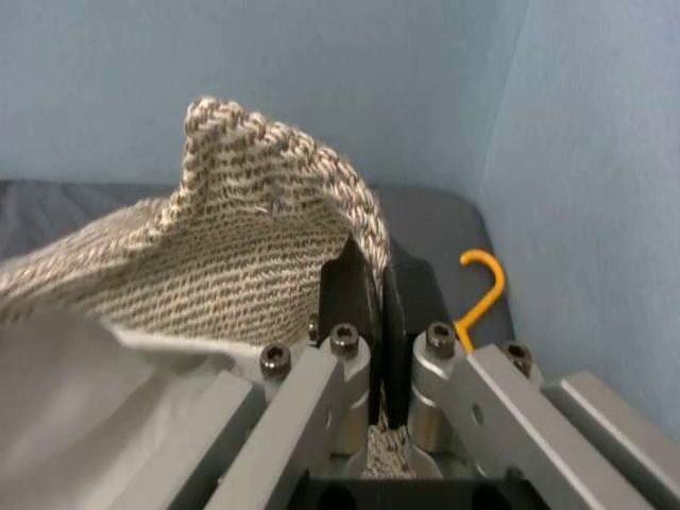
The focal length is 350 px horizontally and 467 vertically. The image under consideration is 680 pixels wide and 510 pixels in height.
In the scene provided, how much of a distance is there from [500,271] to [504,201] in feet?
0.231

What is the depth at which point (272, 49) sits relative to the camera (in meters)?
0.460

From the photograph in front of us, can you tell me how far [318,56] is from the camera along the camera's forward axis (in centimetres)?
46.0

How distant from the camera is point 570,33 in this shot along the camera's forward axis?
32.8 cm

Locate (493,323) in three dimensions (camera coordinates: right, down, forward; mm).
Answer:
(196, 62, 430)

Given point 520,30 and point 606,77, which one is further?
point 520,30

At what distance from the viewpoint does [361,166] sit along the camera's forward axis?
0.556 metres

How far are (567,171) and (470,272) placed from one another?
16.5 cm

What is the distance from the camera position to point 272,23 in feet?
1.449

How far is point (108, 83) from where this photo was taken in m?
0.512

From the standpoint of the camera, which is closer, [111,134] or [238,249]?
[238,249]

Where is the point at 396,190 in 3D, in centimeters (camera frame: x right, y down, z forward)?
(10.0, -8.3, 57.5)

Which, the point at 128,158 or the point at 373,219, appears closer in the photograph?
the point at 373,219

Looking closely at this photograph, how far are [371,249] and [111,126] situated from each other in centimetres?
60.2

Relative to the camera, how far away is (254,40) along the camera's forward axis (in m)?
0.456

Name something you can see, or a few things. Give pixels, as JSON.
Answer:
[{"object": "orange hanger", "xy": [500, 282]}]

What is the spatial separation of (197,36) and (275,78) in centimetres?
11.0

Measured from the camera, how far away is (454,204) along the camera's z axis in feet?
1.804
